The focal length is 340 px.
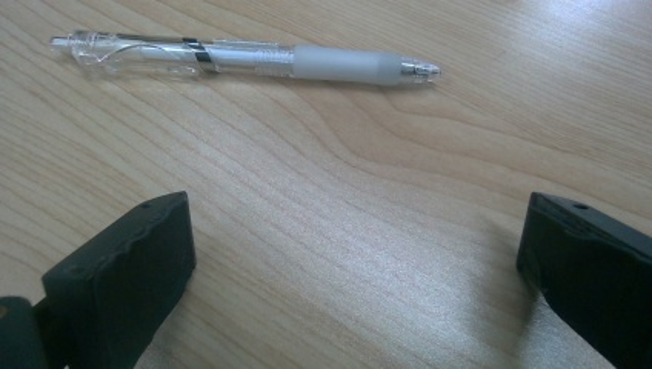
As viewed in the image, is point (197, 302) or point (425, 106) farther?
point (425, 106)

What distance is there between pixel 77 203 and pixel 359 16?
12.9 centimetres

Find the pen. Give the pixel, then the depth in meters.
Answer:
(245, 59), 0.123 meters

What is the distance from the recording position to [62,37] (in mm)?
129

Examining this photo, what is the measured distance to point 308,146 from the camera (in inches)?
4.53

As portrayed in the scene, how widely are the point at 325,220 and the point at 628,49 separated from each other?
5.68 inches

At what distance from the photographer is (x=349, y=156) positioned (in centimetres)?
11.3

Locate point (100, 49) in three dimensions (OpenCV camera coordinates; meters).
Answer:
(-0.085, -0.051, 0.126)

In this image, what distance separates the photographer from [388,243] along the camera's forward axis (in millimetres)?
101

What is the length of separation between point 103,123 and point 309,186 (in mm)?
79

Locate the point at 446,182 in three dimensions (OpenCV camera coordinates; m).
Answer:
(0.040, -0.001, 0.110)

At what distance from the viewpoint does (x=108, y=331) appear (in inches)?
2.19

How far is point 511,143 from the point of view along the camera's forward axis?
0.117 metres

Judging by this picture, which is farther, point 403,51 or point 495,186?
point 403,51

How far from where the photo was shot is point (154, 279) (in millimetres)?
68

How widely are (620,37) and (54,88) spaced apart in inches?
9.00

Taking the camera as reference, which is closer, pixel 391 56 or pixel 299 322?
pixel 299 322

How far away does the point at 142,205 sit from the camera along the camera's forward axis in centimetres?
7.5
